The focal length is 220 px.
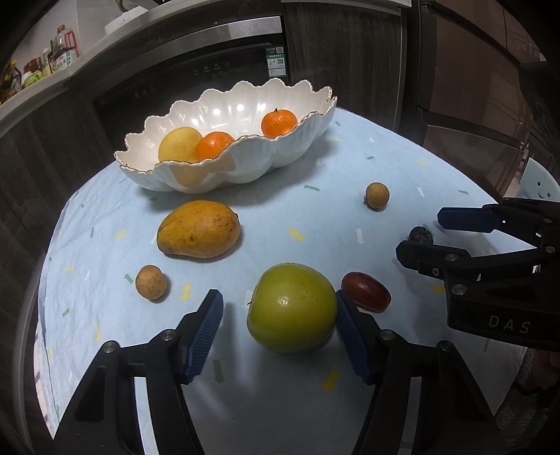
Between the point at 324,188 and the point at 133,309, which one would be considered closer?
the point at 133,309

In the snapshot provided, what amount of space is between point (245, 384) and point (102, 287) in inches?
6.34

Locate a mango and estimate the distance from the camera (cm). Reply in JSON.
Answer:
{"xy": [198, 229], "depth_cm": 14.5}

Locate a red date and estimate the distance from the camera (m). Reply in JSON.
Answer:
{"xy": [366, 291], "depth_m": 0.117}

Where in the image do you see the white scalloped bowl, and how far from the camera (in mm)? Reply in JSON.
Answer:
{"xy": [280, 154], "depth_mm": 176}

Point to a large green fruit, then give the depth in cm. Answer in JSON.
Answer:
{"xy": [292, 308], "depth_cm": 9.0}

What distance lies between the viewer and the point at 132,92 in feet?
1.297

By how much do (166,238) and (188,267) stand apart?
29 millimetres

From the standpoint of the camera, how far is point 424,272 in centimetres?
10.3

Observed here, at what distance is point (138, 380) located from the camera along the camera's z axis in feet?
0.333

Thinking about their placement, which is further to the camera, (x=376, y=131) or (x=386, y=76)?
(x=386, y=76)

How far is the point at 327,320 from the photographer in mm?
94

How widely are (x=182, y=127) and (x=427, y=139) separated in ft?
1.926

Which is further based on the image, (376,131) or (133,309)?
(376,131)

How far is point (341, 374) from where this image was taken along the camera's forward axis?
0.100 m

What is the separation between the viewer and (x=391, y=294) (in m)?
0.127

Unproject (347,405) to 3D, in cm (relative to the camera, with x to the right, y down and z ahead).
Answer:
(3.8, 9.1, 8.7)

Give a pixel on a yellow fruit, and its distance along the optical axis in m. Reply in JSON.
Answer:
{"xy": [179, 145], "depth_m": 0.204}

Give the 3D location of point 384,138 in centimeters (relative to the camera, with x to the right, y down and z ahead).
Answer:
(15.0, -14.1, 25.3)

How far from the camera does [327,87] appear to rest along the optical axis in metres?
0.225

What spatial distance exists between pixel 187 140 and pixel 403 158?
25.5 centimetres

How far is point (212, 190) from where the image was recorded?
199mm
